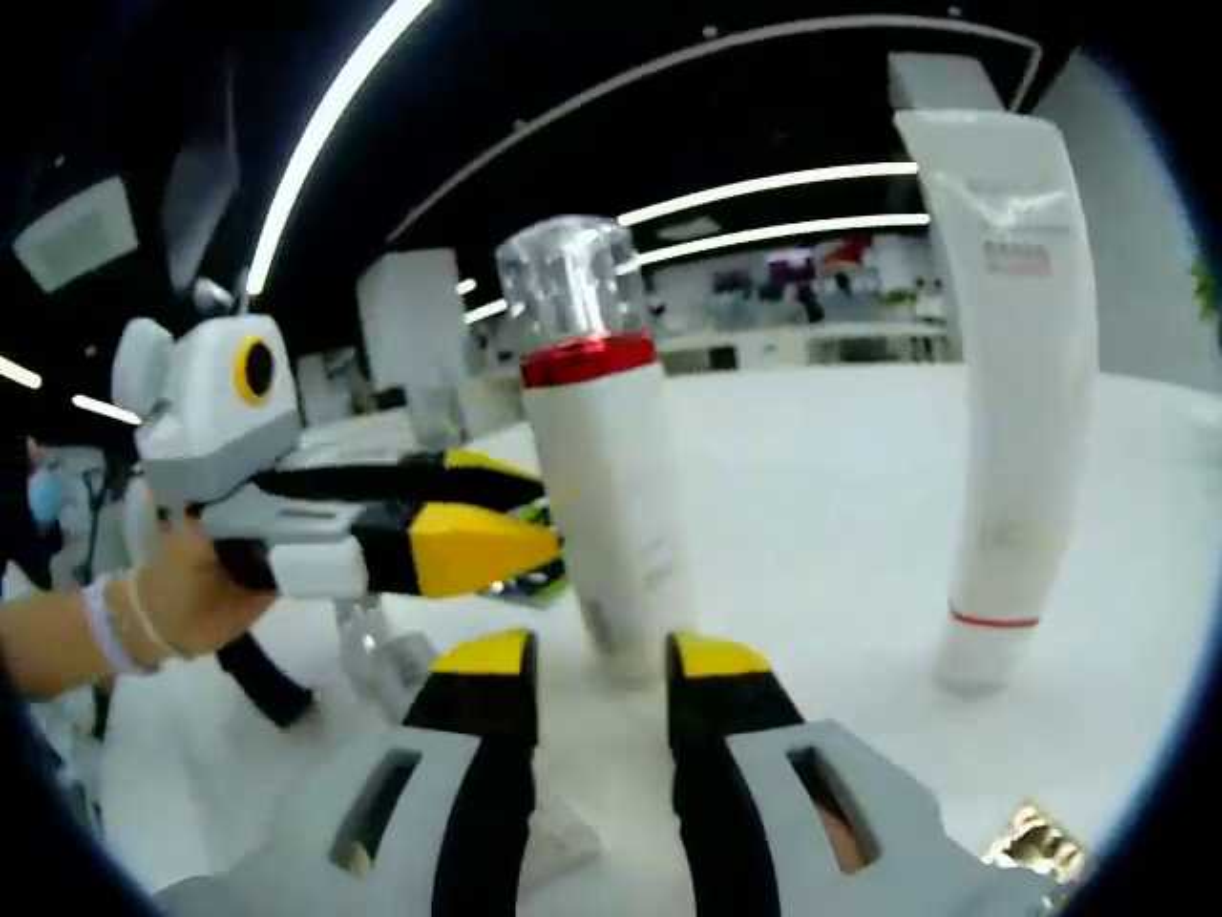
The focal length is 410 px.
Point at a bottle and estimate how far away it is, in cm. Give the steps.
Location: (606, 497)
Edges: (540, 462), (663, 434)
Apparent size = √((663 − 540)² + (462 − 434)²) = 126 px
True size ≈ 3.7 cm
Distance = focal length × true size ÷ apparent size = 410 × 3.7 ÷ 126 = 12.0 cm
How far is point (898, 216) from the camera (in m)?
3.036
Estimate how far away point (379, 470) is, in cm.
15.2
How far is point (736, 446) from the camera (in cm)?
39.7
